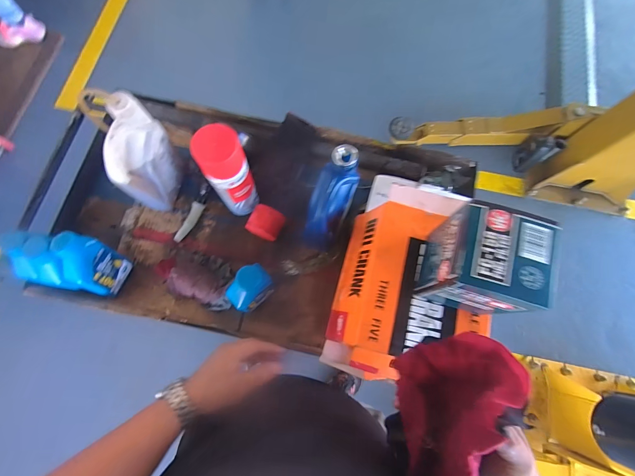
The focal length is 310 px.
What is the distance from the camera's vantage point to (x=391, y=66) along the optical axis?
2.01 metres

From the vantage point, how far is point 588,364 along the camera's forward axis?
134.1 cm

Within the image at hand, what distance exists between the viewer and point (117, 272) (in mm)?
582

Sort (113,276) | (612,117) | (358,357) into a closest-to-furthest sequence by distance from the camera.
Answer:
(358,357)
(113,276)
(612,117)

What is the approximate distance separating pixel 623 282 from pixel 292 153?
165.0 centimetres

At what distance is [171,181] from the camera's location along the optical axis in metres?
0.61

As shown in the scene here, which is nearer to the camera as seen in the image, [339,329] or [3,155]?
[339,329]

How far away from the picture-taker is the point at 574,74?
70.23 inches

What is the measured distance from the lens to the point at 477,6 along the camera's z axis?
1.81 metres

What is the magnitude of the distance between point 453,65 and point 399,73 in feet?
1.04

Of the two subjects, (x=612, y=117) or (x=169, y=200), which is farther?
(x=612, y=117)

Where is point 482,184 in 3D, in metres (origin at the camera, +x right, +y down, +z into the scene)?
(0.827, -0.269, 1.567)

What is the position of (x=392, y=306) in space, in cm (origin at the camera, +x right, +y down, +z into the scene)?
(11.3, 10.2, 46.8)

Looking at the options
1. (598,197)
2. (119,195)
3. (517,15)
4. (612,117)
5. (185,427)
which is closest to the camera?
(185,427)

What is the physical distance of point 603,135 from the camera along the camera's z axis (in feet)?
4.33

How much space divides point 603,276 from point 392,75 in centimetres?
158.9

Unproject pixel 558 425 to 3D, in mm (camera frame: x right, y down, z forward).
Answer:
(955, 744, 1240)

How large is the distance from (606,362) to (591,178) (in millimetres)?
819

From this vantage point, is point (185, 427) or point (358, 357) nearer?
point (185, 427)

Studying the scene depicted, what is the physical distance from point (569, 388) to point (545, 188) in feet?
2.97

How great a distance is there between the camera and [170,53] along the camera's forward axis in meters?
1.97

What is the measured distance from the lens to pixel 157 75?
6.436 ft

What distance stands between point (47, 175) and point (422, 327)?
32.37 inches
